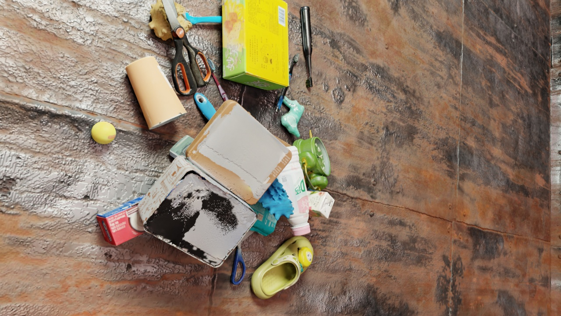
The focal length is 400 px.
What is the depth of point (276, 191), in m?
0.810
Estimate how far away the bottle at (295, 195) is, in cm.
90.2
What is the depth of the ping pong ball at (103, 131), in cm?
71.6
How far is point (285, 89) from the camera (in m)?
1.002
